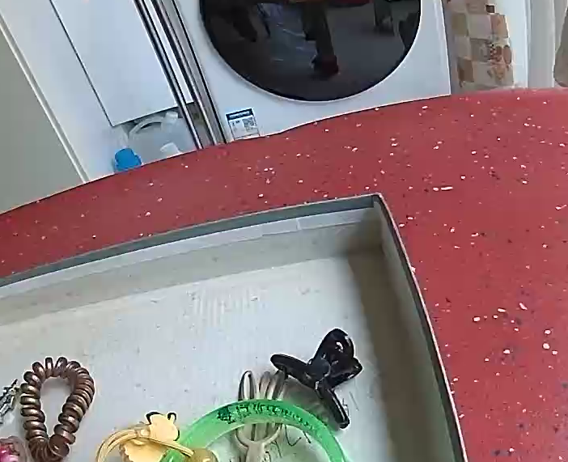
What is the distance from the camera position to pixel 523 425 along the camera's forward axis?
6.86 inches

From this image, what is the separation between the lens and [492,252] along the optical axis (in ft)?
0.83

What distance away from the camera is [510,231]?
10.37 inches

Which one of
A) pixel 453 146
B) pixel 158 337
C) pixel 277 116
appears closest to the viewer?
pixel 158 337

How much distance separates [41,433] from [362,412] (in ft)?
0.48

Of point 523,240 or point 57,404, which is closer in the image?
point 57,404

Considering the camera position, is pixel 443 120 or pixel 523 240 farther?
pixel 443 120

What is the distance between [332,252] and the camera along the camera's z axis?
10.45 inches

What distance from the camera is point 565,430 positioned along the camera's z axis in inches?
6.61

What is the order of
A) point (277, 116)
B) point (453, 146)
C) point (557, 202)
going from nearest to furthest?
point (557, 202), point (453, 146), point (277, 116)

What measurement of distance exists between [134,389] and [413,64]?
114.2 cm

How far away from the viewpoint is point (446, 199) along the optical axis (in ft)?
0.97

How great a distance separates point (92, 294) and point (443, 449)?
211 mm

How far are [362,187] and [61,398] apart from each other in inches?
8.66

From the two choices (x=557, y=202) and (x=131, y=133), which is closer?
(x=557, y=202)

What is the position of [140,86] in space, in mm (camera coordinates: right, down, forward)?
(-338, -375, 1176)

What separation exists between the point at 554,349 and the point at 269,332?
136 mm

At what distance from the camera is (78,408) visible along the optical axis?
0.636ft

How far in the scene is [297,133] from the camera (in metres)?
0.40

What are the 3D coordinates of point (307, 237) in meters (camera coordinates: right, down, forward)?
(0.012, 0.003, 0.260)

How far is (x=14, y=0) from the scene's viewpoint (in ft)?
2.66

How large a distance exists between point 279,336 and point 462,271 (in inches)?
3.98

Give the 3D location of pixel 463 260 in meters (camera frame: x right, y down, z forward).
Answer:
(0.095, 0.012, 0.252)
